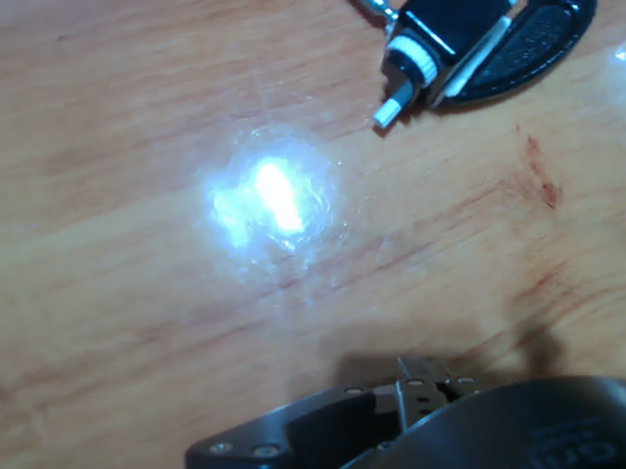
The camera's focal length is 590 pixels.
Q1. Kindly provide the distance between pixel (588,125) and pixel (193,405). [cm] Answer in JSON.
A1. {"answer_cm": 32.6}

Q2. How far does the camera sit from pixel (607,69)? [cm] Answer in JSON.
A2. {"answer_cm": 40.4}

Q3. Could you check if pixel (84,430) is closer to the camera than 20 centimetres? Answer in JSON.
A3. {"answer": false}

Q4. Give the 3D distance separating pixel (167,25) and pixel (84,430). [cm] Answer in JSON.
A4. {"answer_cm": 27.5}

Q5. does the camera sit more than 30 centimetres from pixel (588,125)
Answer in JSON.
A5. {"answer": true}

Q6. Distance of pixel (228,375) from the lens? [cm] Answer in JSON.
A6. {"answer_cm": 39.0}

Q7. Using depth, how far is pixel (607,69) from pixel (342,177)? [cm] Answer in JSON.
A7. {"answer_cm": 19.6}

